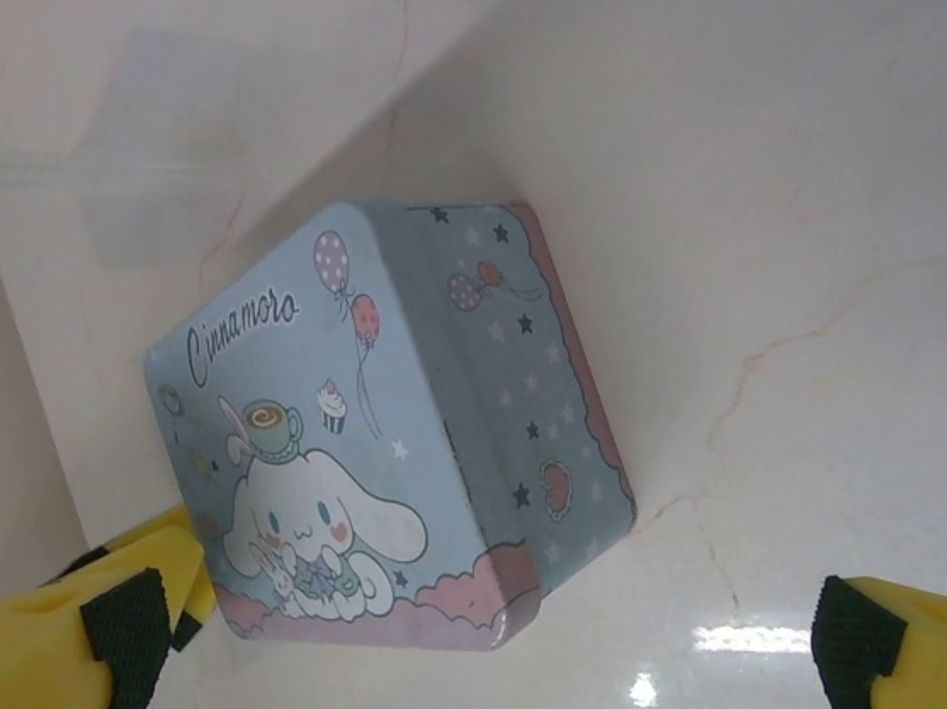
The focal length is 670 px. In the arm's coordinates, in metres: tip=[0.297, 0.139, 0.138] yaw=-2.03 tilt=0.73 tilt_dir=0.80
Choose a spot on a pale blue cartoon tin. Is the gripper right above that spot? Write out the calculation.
Pale blue cartoon tin: at (391, 448)
Spot straight below the gripper: (782, 401)
Offset right in the image ~ -0.079 m
Offset up in the image ~ -0.011 m
Image right, in the arm's axes = (cos(yaw), sin(yaw)) = (cos(-2.03), sin(-2.03)) = (-0.443, -0.896)
Image up, in the arm's axes = (-sin(yaw), cos(yaw)) = (0.896, -0.443)
Move = offset right * image right + offset up * image up = -0.079 * (-0.443, -0.896) + (-0.011) * (0.896, -0.443) = (0.025, 0.076) m
Goal = tip + move = (0.297, 0.139) + (0.025, 0.076) = (0.322, 0.215) m
Length of the move = sqrt(0.025**2 + 0.076**2) = 0.080 m
Lined up (within 0.02 m)? 0.080 >= 0.02, so no
